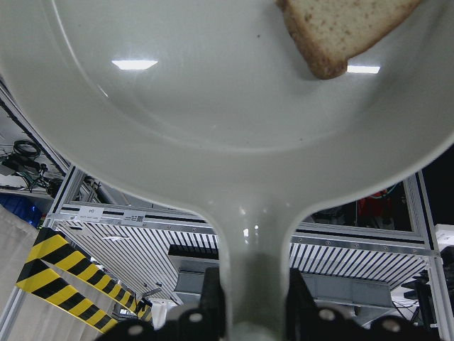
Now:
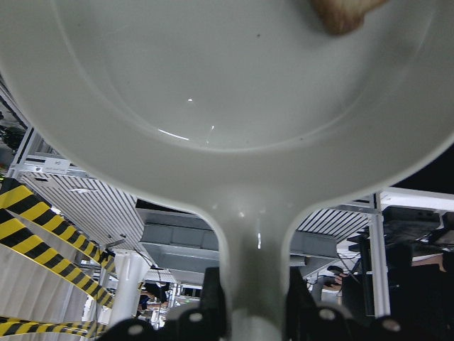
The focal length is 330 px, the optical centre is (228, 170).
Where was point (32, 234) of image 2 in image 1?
[67, 284]
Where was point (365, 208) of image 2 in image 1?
[420, 249]
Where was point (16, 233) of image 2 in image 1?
[50, 284]
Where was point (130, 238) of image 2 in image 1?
[166, 287]
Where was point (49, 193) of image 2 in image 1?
[84, 242]
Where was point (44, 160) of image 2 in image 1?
[78, 209]
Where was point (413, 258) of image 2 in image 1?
out of view
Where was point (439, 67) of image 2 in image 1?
out of view
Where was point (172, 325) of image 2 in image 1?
on the gripper
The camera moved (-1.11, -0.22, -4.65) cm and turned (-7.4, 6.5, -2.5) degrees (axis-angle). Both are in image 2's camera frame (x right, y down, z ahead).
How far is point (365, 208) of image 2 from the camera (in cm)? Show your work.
Same point in image 1: (420, 249)
Lens distortion: small
Without the rotation = (420, 249) rotated by (7.4, -6.5, 2.5) degrees = (367, 209)
Disparity in x = 367 - 365 = 2 px, too small to triangulate
Depth by eye ≈ 105.2 cm
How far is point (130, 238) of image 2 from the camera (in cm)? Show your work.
Same point in image 1: (166, 287)
Lens distortion: small
Without the rotation = (166, 287) rotated by (7.4, -6.5, 2.5) degrees = (125, 240)
Disparity in x = 125 - 130 = -5 px, too small to triangulate
Depth by eye ≈ 167.7 cm
